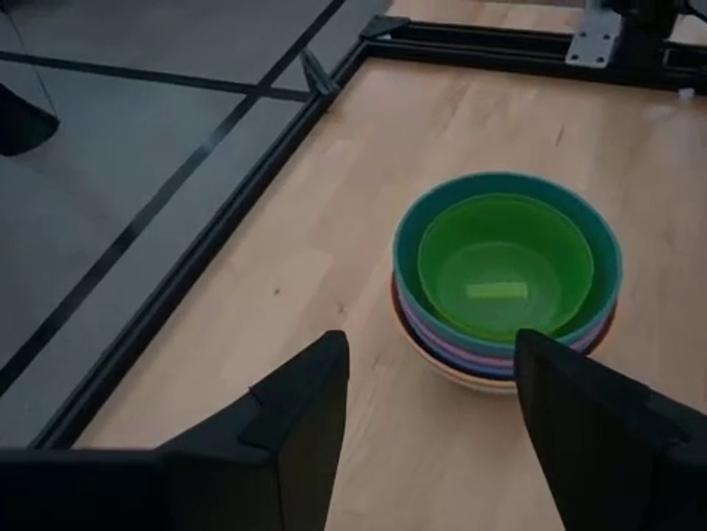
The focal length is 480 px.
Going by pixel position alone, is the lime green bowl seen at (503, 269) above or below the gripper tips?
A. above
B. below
A
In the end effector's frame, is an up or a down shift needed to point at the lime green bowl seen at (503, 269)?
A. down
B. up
A
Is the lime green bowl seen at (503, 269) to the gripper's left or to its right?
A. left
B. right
B
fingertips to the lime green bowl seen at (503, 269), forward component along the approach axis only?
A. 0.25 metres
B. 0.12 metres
A
